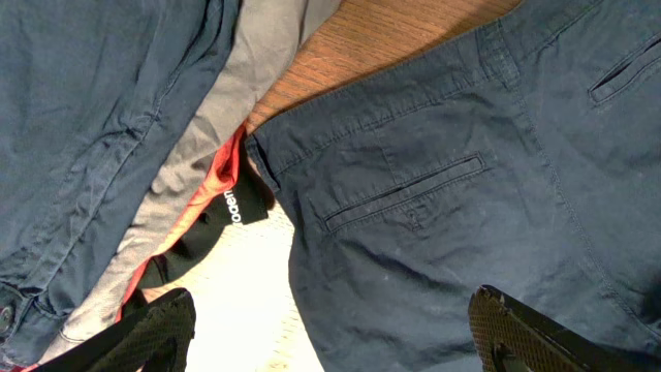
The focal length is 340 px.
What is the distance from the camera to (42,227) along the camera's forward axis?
241 millimetres

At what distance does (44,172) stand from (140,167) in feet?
0.234

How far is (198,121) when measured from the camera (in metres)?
0.236

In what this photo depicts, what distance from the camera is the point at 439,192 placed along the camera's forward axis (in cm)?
29.2

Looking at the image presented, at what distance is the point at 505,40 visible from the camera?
0.271 metres

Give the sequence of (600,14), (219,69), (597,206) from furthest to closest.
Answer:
(597,206) → (600,14) → (219,69)

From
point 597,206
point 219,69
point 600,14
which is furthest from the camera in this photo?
point 597,206

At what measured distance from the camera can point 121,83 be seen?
0.236 m

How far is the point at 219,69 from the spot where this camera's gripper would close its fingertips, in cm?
19.7

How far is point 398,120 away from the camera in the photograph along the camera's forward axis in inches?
11.12

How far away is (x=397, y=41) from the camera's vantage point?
0.894 feet

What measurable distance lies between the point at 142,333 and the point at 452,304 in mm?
291

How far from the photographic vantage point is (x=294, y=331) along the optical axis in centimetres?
31.5

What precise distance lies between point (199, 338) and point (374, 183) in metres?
0.221

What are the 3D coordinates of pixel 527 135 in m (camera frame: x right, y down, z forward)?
(0.165, -0.043, 0.283)

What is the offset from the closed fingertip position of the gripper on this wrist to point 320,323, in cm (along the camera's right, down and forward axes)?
(-1.1, 9.5, 21.8)

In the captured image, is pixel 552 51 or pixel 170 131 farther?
pixel 552 51

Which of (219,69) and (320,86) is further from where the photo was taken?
(320,86)

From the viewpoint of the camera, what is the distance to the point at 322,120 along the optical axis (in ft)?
0.929

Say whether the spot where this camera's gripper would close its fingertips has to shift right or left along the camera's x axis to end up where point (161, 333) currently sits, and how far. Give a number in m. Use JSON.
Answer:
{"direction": "left", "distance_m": 0.040}

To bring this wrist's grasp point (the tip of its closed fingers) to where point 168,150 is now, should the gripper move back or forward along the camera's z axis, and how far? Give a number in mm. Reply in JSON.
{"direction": "forward", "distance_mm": 141}

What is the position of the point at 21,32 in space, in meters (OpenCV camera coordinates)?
(-0.217, -0.107, 0.232)

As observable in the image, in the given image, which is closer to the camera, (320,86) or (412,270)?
(320,86)

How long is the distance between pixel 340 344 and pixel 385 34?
0.915 ft

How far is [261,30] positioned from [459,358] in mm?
330

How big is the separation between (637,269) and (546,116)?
16.5 cm

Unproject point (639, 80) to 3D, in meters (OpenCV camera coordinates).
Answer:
(0.253, -0.088, 0.274)
